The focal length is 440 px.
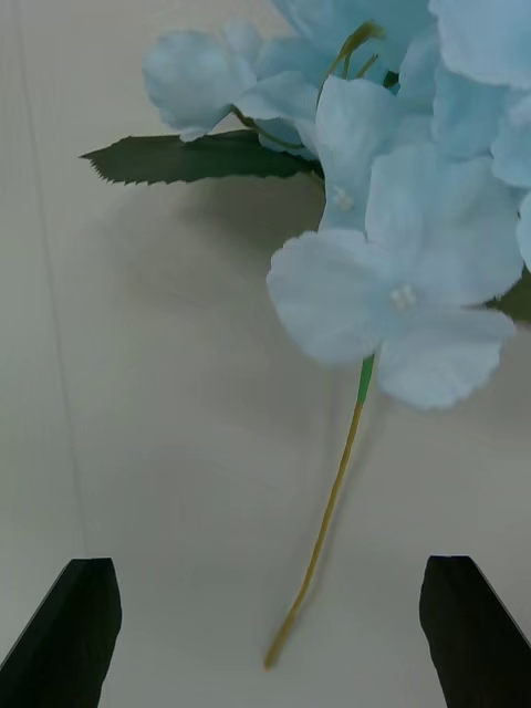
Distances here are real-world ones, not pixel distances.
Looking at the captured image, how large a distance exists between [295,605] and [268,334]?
0.445 ft

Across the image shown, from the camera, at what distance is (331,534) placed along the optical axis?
0.668 feet

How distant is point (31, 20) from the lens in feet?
0.730

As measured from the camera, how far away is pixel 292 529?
21.0 centimetres

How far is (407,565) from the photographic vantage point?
0.634ft

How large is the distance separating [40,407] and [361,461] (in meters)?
0.186

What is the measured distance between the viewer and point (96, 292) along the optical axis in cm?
23.1

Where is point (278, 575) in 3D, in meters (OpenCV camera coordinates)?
(0.009, 0.110, 0.216)

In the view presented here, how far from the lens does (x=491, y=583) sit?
0.182m

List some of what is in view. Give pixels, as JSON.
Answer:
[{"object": "bloom", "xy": [410, 221]}]

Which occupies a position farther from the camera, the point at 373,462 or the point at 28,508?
the point at 28,508

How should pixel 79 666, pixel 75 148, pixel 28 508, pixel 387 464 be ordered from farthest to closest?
pixel 28 508 → pixel 75 148 → pixel 387 464 → pixel 79 666

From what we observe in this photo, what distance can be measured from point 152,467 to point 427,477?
0.138m

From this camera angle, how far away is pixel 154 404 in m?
0.227

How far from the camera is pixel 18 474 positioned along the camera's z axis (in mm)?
269

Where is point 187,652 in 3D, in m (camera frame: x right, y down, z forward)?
(-0.041, 0.167, 0.242)

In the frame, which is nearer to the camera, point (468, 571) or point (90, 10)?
point (468, 571)

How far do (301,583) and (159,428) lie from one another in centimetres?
10.5
